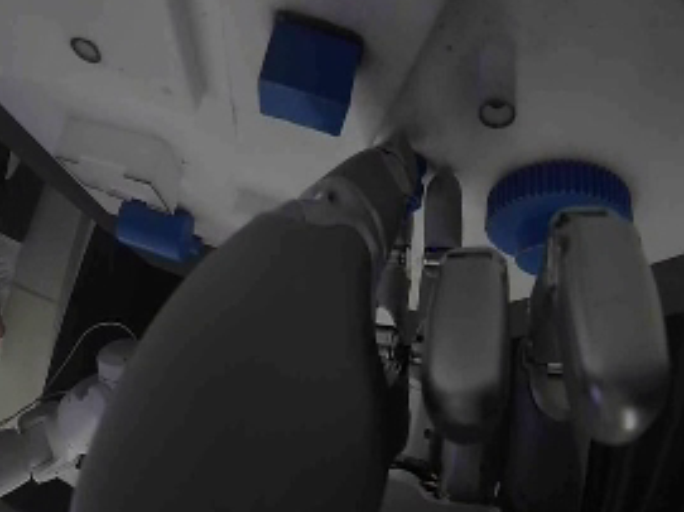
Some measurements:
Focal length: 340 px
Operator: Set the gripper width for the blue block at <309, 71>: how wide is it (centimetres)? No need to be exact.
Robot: 2 cm.
